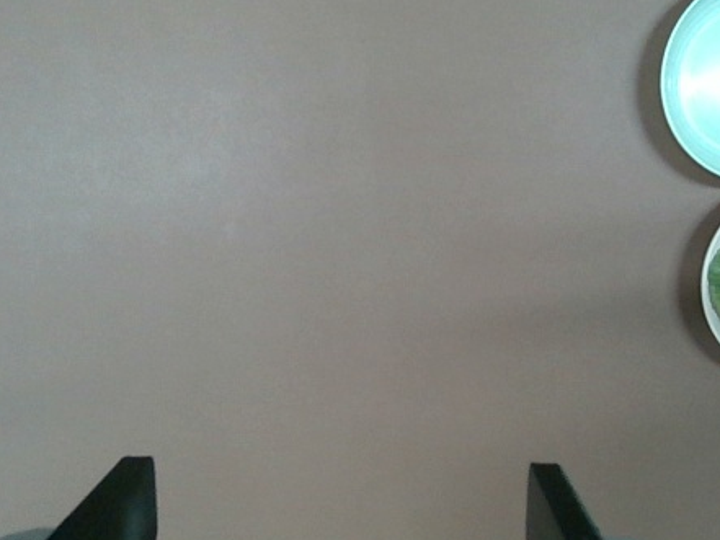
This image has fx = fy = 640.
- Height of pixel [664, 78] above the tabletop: 23 mm.
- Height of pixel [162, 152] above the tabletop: 0 mm.
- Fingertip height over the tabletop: 465 mm.
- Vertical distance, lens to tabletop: 621 mm.
